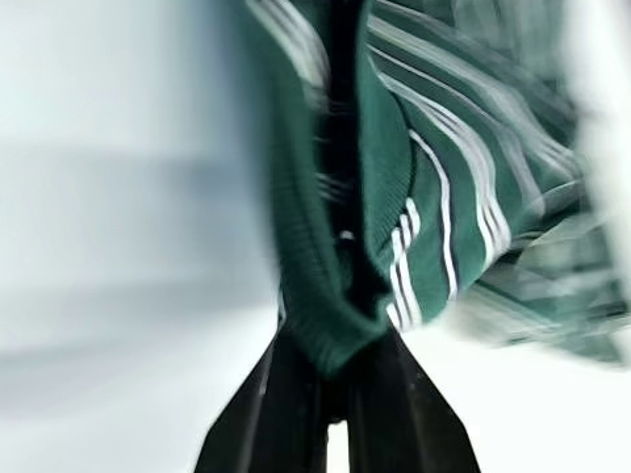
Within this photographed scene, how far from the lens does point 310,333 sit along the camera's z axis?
0.071m

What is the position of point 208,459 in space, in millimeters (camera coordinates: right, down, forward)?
(-16, 33, 58)

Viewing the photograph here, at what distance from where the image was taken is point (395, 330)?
0.071 meters

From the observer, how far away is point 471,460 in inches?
2.15

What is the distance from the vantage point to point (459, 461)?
0.178ft

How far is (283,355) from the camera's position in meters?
0.068

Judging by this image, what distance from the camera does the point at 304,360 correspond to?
6.9cm

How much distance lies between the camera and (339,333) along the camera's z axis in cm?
7.0

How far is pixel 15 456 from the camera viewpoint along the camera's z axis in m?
0.124

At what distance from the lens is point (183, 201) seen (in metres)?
0.160
